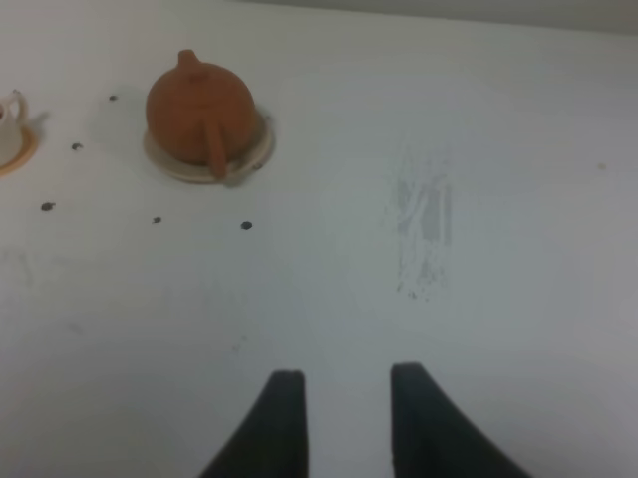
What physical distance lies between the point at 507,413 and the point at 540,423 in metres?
0.020

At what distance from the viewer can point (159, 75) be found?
1.946 feet

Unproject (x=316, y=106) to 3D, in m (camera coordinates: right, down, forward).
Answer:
(-0.004, -0.127, 0.574)

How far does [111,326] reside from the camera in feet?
1.371

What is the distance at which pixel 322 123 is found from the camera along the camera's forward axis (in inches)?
22.01

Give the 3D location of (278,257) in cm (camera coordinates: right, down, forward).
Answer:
(-3.2, 1.3, 46.0)

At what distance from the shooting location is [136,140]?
1.749ft

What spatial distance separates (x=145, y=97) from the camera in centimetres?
57.2

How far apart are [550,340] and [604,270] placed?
0.273 ft

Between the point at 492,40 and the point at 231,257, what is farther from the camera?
the point at 492,40

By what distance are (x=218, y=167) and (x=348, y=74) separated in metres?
0.195

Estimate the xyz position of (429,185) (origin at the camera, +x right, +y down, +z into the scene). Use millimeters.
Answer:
(91, -47, 514)

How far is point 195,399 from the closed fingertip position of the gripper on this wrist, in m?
0.287

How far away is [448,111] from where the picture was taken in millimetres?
578

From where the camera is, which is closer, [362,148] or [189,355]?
[189,355]

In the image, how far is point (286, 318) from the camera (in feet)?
1.400

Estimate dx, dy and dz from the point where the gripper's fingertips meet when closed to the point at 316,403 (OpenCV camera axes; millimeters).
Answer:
(-5, 74, 267)

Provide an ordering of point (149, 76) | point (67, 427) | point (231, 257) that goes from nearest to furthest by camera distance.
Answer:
point (67, 427), point (231, 257), point (149, 76)

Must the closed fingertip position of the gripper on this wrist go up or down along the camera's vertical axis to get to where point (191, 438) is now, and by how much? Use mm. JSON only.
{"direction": "down", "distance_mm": 90}

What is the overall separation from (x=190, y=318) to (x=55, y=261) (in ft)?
0.376

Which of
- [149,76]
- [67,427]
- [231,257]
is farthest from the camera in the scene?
[149,76]

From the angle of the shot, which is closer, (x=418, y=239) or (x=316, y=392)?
(x=316, y=392)

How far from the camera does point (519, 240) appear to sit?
480mm

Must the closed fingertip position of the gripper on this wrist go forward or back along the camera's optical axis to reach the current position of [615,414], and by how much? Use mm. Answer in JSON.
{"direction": "back", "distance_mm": 28}

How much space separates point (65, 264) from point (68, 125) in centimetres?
15.6

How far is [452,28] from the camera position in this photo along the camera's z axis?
67.0 centimetres

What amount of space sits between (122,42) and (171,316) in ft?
1.107
